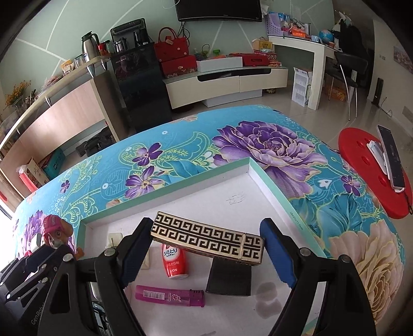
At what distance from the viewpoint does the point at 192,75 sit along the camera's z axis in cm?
110.5

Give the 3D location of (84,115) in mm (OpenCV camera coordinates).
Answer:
(-1071, -556, 1012)

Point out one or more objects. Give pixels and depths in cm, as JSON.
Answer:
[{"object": "long patterned box", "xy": [207, 236], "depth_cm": 9.9}, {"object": "black block", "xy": [230, 276], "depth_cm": 12.7}, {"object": "pink lighter", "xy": [169, 296], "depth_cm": 13.1}, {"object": "shallow tray", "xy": [269, 183], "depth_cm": 20.0}, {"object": "red bottle", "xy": [174, 261], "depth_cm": 15.1}]

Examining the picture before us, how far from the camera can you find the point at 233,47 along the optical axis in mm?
1266

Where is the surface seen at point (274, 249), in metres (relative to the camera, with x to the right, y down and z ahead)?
(0.042, 0.044, 0.084)

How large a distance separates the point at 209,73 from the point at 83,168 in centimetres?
121.0

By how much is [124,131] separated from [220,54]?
1232 mm

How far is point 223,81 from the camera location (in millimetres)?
1183

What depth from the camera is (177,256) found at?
0.510 ft

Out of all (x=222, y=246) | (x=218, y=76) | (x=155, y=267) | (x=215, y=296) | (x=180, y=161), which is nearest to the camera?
(x=222, y=246)

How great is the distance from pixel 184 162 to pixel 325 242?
0.849 ft

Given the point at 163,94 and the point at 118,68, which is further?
the point at 163,94

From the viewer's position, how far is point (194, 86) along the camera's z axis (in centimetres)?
114.0

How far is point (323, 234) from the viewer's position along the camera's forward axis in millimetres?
154

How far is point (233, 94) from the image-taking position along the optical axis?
1.352 m

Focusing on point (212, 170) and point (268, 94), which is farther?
point (268, 94)

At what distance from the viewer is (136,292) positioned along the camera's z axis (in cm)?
13.4

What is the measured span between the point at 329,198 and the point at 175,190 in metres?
0.235
